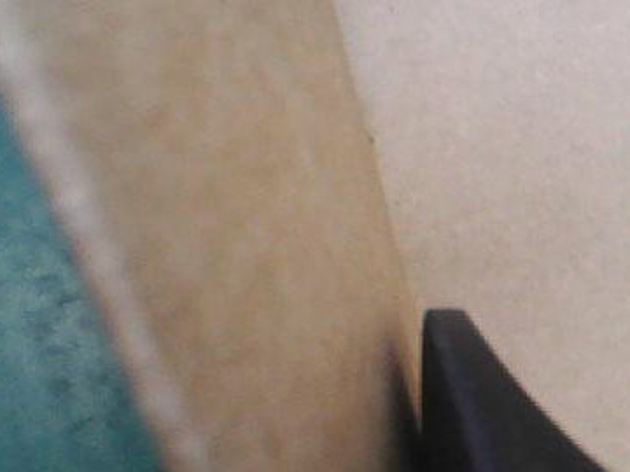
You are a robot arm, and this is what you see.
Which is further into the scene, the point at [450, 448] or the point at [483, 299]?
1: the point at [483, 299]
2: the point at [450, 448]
1
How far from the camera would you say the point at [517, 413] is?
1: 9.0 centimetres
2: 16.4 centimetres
1
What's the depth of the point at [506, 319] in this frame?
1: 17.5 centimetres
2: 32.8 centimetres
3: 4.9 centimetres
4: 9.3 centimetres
1
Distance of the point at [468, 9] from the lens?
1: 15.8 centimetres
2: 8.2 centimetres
1
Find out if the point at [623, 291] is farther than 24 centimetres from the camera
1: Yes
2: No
2
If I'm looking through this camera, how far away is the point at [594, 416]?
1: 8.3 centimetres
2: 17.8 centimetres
2
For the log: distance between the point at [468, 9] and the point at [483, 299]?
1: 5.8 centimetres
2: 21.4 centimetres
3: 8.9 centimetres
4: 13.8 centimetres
1
